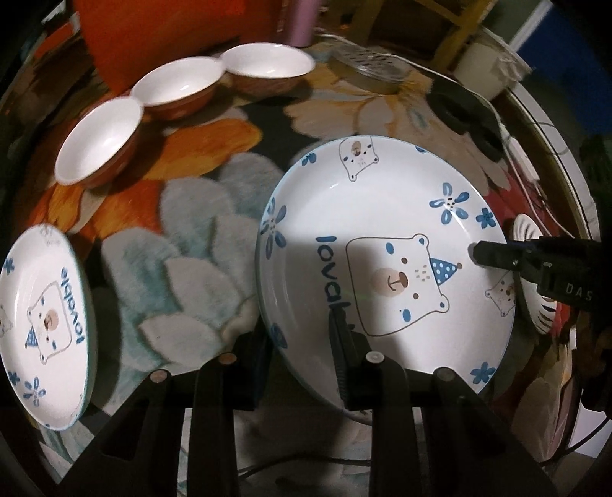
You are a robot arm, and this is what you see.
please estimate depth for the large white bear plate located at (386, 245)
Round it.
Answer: It's about 0.15 m away.
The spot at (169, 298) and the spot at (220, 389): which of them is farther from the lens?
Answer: The spot at (169, 298) is further.
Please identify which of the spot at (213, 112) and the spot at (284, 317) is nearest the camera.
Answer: That would be the spot at (284, 317).
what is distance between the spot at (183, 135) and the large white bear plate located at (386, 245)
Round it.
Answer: Around 0.23 m.
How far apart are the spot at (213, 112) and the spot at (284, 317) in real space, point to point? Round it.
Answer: They're about 0.25 m apart.
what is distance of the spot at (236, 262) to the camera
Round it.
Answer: Close to 0.18 m.
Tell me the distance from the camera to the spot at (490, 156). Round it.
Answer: That's 0.33 m.
